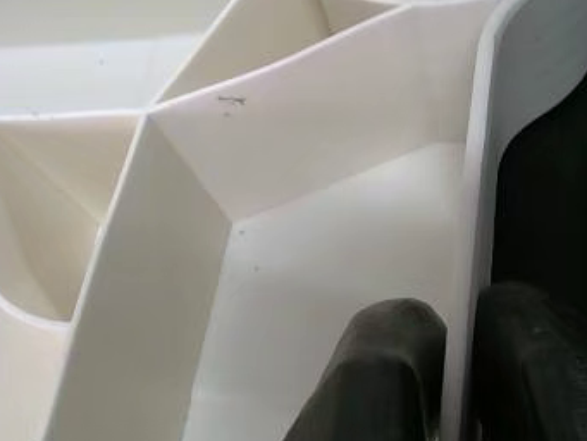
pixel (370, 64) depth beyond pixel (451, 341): 2 inches
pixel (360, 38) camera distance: 5 inches
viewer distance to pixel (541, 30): 5 inches
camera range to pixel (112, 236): 5 inches
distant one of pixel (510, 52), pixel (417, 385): pixel (510, 52)
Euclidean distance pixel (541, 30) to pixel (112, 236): 3 inches
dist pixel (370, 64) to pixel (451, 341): 3 inches
